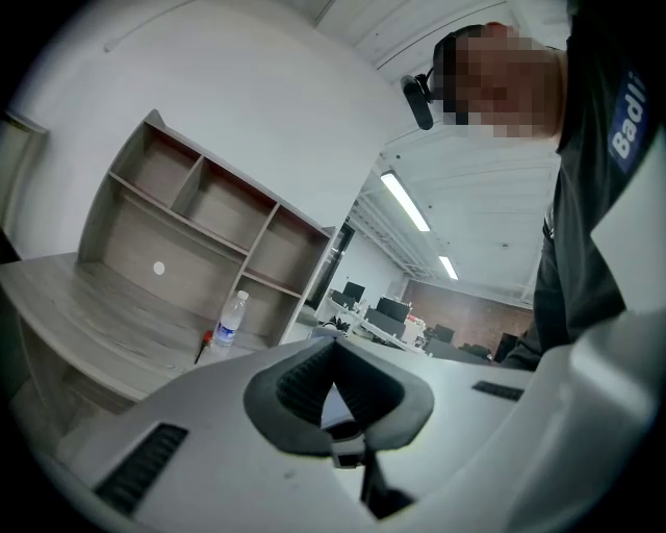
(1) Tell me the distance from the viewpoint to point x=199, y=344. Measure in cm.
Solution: 36.7 cm
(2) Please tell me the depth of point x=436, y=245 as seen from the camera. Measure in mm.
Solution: 2968 mm
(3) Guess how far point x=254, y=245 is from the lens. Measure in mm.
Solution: 475 mm
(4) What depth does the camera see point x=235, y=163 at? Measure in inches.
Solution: 19.2 in
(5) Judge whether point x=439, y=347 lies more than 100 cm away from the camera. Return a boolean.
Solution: true
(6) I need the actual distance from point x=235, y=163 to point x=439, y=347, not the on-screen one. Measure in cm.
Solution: 247.2 cm
